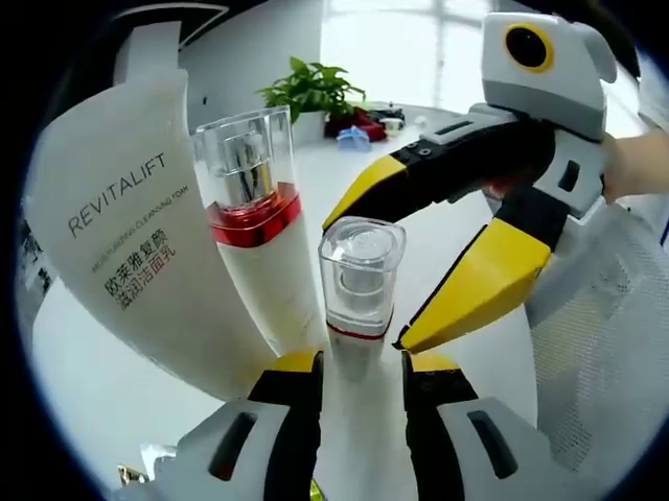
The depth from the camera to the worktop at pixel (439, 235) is 292 millimetres.
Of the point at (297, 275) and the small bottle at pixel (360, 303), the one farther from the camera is the point at (297, 275).
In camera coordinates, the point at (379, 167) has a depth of 98 millimetres.
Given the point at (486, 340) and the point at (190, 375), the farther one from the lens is the point at (486, 340).
